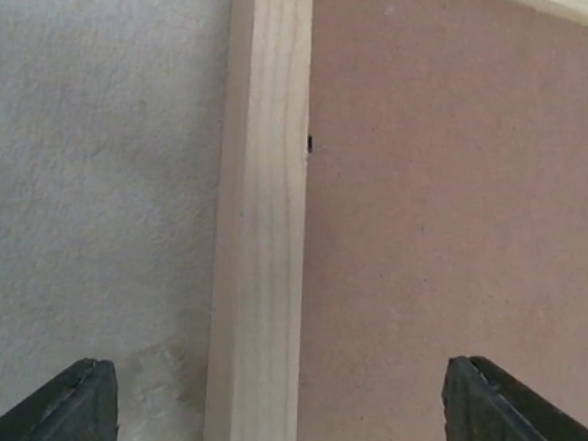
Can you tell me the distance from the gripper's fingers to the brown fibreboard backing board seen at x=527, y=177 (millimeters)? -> 117
